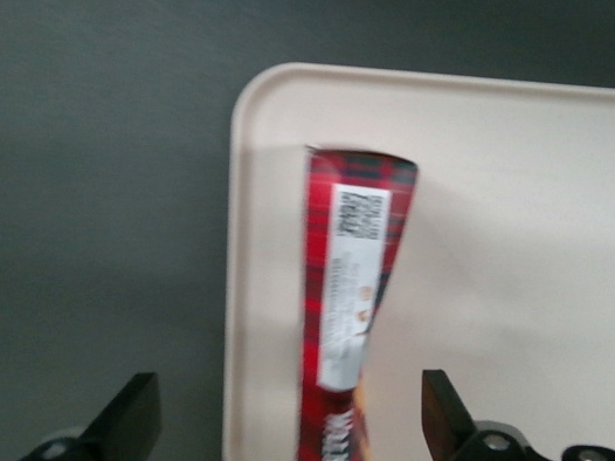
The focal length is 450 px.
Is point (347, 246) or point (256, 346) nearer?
point (347, 246)

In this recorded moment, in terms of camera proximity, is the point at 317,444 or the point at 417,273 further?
the point at 417,273

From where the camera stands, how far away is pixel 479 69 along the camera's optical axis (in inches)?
9.88

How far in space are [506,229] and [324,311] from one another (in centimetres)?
15.8

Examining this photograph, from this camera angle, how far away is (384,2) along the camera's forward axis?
0.245m

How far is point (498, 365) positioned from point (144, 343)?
0.219 m

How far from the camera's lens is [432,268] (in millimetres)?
269

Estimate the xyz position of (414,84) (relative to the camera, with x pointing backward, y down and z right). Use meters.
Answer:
(-0.252, -0.082, 0.060)

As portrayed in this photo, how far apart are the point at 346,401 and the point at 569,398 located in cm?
19.9

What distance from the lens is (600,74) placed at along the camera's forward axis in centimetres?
25.2

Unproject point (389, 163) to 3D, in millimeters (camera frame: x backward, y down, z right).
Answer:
(-152, -23, 28)

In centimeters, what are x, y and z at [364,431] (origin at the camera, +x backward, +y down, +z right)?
(-17.9, 8.0, 2.3)

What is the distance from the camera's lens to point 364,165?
0.490 ft

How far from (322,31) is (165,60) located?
0.087 meters

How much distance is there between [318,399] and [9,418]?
0.760 feet

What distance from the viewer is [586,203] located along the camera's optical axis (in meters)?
0.262

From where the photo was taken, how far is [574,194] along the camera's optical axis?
0.261 m

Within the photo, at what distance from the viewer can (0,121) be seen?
0.255m

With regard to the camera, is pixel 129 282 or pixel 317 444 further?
pixel 129 282

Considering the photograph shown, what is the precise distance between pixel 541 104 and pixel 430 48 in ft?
0.235

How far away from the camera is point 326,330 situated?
158mm
